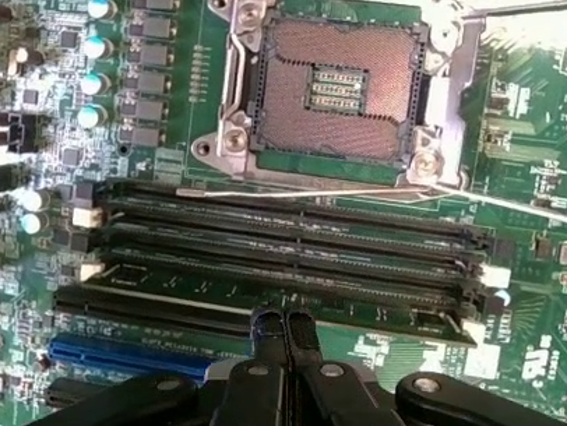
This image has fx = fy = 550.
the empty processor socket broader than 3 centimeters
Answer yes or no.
yes
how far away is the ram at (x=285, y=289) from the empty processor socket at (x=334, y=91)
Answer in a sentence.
The segment joining the empty processor socket and the ram has a length of 7.6 centimeters.
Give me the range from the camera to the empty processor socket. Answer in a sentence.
The range from the camera to the empty processor socket is 20.2 centimeters.
